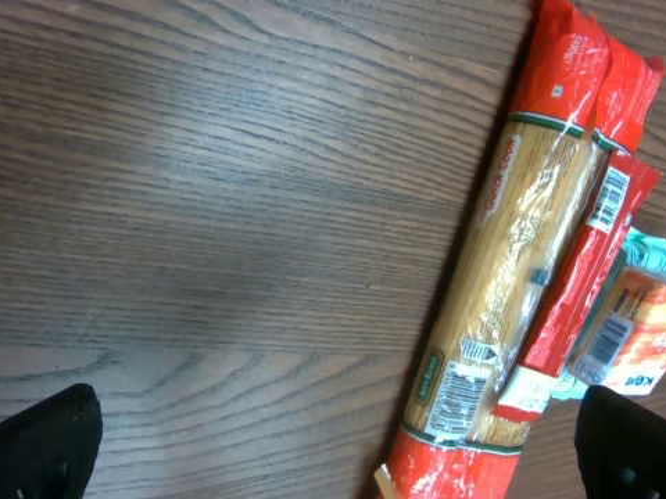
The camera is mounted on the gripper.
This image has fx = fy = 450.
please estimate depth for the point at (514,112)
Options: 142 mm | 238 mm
238 mm
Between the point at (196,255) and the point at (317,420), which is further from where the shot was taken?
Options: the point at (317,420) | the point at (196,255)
the point at (317,420)
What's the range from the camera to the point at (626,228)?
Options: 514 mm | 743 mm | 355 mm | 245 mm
245 mm
